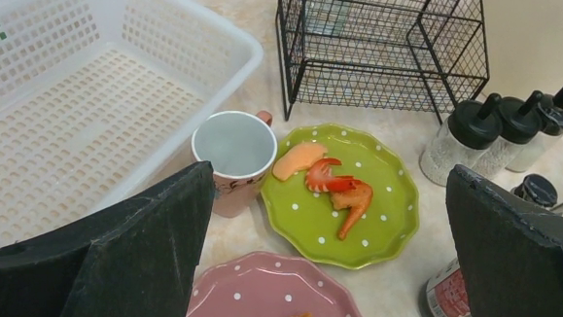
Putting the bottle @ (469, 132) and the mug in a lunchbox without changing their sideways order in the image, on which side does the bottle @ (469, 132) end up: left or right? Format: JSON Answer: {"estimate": "right"}
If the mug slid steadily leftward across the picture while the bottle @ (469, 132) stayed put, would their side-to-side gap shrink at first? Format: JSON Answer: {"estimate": "no"}
